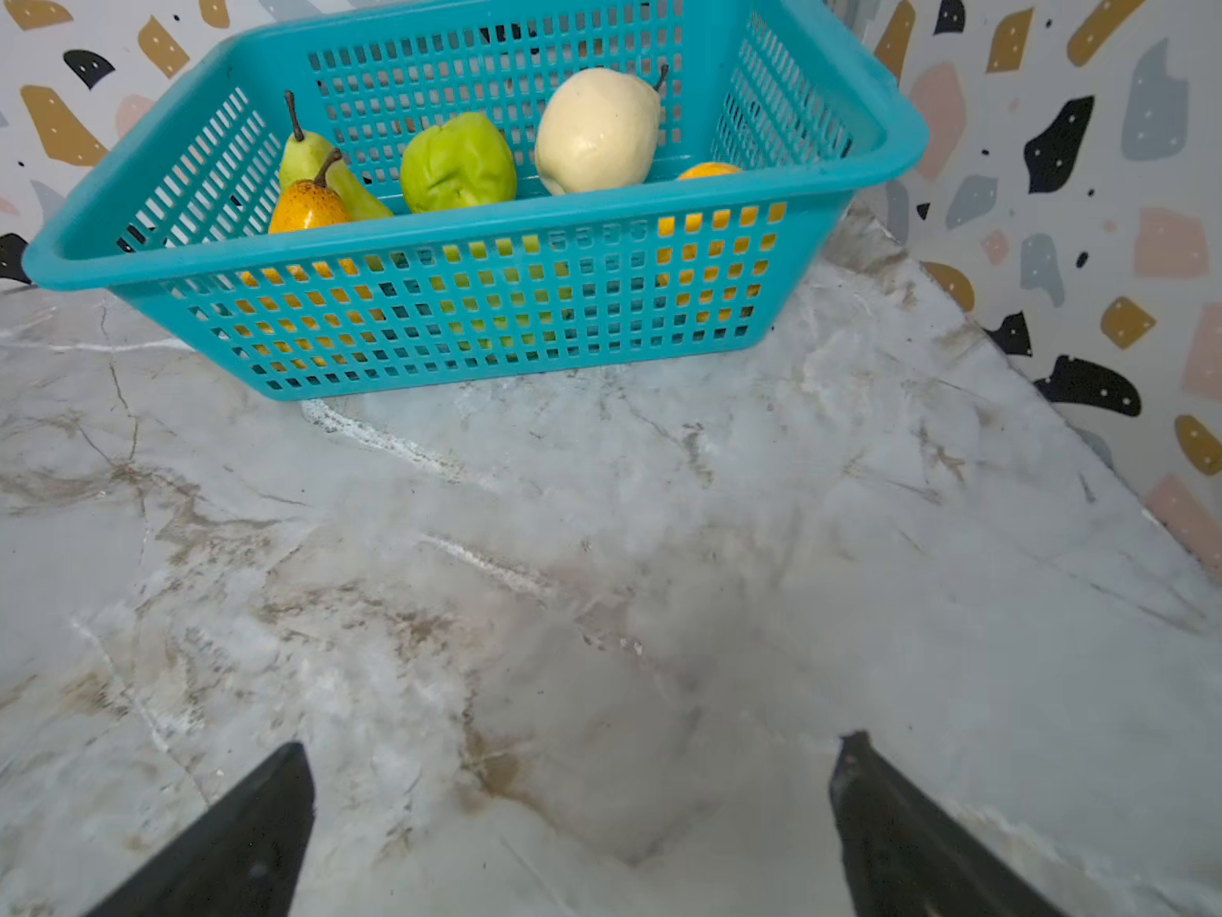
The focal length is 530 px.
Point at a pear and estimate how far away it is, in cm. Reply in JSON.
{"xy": [598, 129], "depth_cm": 30.6}
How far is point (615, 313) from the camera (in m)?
0.25
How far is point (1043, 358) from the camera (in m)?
0.30
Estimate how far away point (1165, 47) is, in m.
0.23
